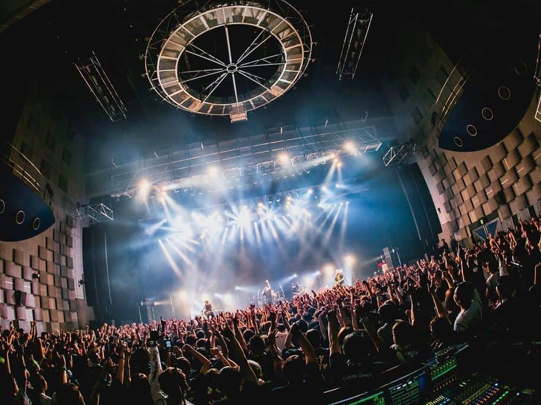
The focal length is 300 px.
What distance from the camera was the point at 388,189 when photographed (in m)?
17.6

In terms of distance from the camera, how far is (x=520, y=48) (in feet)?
31.5

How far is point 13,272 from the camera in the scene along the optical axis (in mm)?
10052

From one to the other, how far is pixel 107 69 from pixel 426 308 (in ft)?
46.1

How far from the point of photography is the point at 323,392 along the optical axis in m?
2.32

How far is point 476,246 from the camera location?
912 centimetres

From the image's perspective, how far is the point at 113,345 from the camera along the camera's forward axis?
247 inches

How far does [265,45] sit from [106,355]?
12529 millimetres

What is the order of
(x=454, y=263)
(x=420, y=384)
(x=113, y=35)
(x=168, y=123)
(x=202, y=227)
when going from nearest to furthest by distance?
(x=420, y=384) → (x=454, y=263) → (x=113, y=35) → (x=168, y=123) → (x=202, y=227)

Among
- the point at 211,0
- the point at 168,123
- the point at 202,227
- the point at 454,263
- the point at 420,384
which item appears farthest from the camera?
the point at 202,227

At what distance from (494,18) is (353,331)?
40.5ft

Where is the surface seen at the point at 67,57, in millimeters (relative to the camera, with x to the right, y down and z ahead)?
(-7936, -5653, 11126)

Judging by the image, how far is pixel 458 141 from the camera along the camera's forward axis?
41.3ft

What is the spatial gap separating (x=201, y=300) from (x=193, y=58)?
51.0ft

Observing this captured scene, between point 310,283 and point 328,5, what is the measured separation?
17.3 metres

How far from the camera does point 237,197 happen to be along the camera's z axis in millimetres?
18193

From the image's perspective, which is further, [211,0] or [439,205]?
[439,205]

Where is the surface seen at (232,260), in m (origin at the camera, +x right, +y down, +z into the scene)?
(-2.90, 4.30, 21.93)

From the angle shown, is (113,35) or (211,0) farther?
(113,35)

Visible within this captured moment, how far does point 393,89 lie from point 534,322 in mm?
15628

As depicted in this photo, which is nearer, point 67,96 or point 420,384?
point 420,384

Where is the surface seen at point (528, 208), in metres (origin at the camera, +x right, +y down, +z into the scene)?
(9.36, 0.22, 11.37)

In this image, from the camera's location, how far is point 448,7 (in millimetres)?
11656
